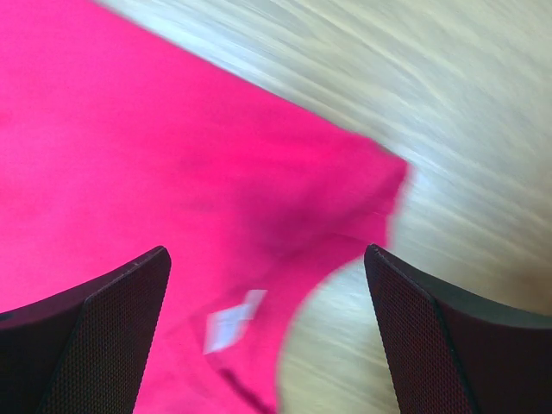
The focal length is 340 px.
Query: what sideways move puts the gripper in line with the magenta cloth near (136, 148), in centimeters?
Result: 7.4 centimeters left
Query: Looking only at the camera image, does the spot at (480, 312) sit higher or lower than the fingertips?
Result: lower
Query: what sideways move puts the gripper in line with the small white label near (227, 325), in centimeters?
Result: 2.8 centimeters left
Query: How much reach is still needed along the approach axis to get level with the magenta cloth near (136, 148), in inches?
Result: 2.8 inches
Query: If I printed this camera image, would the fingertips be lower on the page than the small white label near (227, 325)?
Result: no
